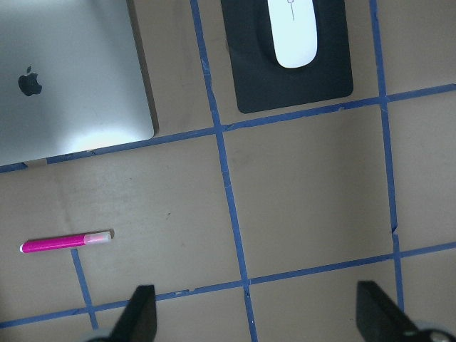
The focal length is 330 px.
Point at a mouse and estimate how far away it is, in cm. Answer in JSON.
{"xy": [293, 35], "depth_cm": 44.5}
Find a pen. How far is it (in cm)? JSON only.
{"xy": [65, 242], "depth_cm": 49.2}
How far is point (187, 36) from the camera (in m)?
0.453
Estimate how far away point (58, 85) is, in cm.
45.3
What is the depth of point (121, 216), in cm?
49.5
